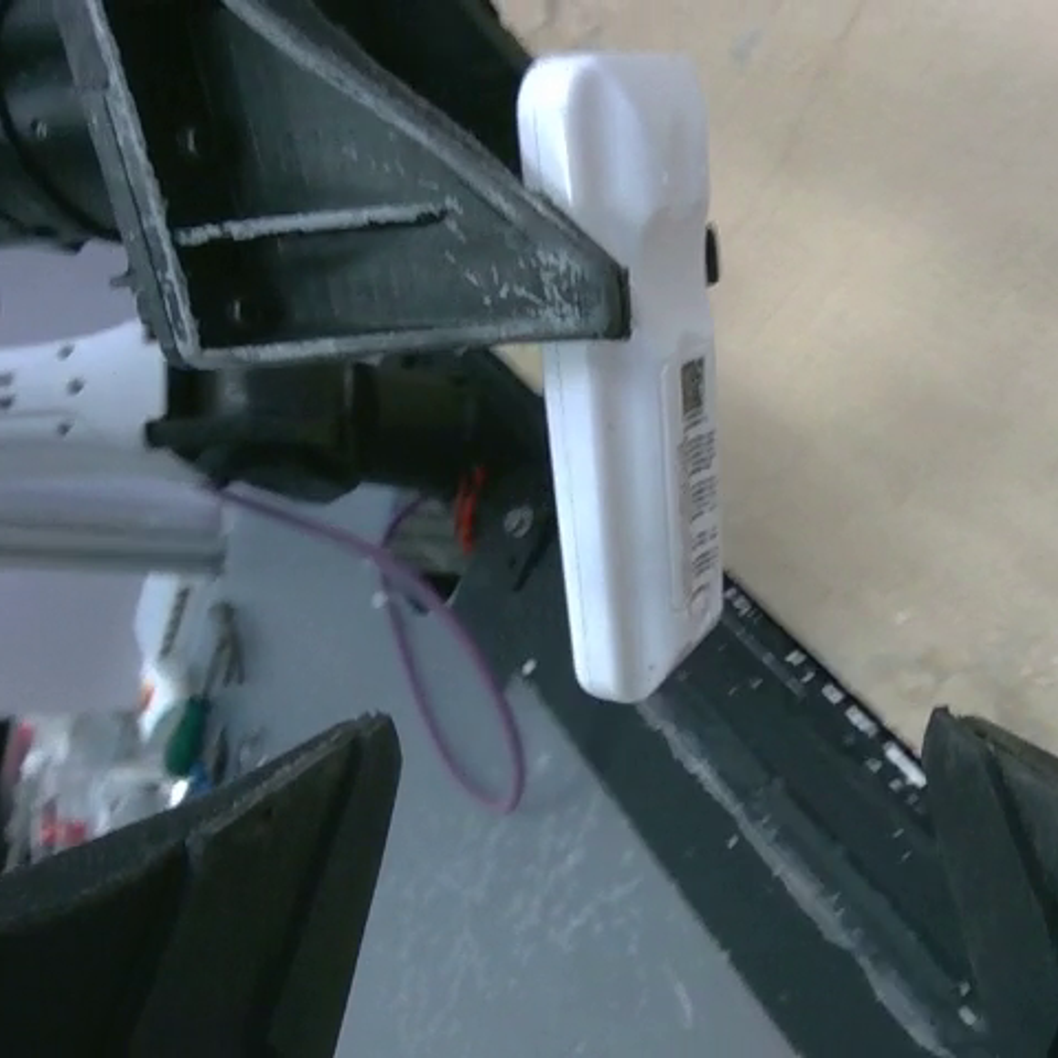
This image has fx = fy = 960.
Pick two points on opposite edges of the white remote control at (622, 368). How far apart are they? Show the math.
Physical size ~ 12.6 cm
Endpoints: (610, 56), (635, 699)
Apparent size = sqrt((635 - 610)**2 + (699 - 56)**2) = 643 px
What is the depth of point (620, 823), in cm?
40.7
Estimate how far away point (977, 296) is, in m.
0.31
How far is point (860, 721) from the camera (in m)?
0.33
